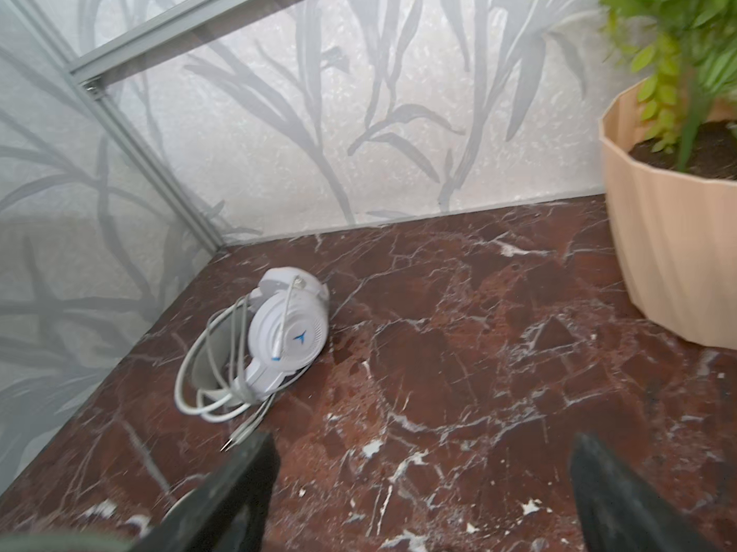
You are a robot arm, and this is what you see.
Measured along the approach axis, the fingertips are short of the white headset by 27 cm.
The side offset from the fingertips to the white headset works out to 15 cm left.
